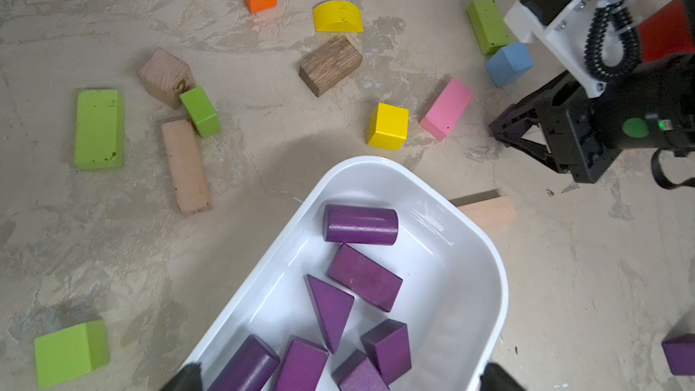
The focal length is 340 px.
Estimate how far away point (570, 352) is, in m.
0.31
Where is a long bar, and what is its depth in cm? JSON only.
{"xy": [238, 387], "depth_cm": 22.5}
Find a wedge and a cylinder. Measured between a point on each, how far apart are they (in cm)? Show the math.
Wedge: at (330, 310), depth ≈ 25.0 cm
Cylinder: at (360, 223), depth ≈ 27.0 cm
Offset in the image plane ≈ 6.3 cm
Depth offset = 27.0 − 25.0 = 2.0 cm
Distance = √(offset in the image plane² + depth offset²) = √(6.3² + 2.0²) = 6.6 cm
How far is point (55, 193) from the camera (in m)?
0.26
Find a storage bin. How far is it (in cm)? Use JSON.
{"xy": [477, 260], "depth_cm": 26.3}
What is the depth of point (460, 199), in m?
0.33
